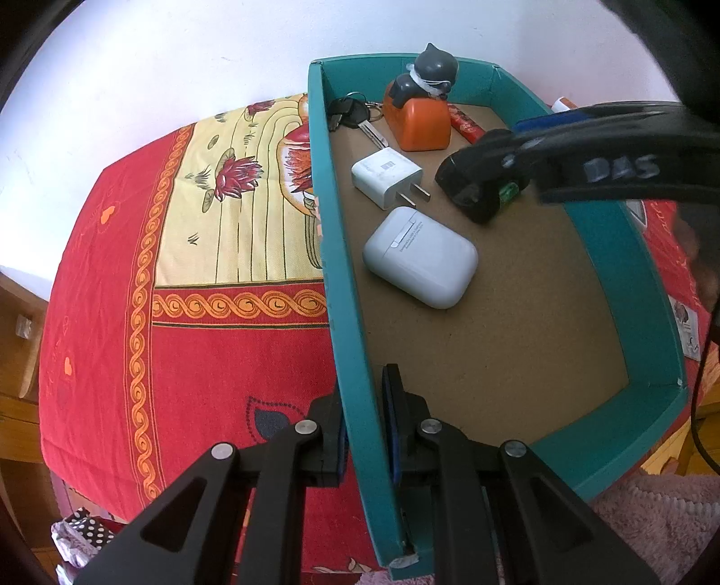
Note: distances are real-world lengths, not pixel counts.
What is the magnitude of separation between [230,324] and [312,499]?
106 millimetres

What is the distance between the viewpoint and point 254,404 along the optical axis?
0.421 feet

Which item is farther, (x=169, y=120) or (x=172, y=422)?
(x=169, y=120)

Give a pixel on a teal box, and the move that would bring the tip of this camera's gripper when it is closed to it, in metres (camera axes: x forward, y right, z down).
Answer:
[346,288], offset (-0.039, -0.006, -0.038)

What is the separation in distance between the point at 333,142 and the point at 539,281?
0.182 meters

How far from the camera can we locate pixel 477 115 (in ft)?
0.692

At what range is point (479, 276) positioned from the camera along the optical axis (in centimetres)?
14.9

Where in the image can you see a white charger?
(386, 178)

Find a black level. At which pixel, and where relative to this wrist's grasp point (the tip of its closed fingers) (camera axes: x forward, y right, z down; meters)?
(479, 184), offset (0.008, 0.066, -0.100)

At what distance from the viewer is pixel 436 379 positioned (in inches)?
5.11

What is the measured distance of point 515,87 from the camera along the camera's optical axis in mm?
163

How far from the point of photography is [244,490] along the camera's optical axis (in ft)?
0.199

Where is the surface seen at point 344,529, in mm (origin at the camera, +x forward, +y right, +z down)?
(103, -10, 117)

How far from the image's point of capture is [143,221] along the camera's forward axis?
179 millimetres

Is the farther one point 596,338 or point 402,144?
point 402,144

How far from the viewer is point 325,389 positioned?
0.131m

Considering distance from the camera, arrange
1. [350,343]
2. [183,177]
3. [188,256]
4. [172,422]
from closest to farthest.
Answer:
[350,343], [172,422], [188,256], [183,177]

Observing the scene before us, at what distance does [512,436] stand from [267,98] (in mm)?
367

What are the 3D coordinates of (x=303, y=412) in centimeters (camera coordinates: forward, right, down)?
(12.7, -3.0, 5.7)

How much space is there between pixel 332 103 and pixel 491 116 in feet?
0.513

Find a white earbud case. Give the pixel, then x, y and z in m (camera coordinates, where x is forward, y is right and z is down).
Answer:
[420, 263], at (0.130, 0.027, -0.017)
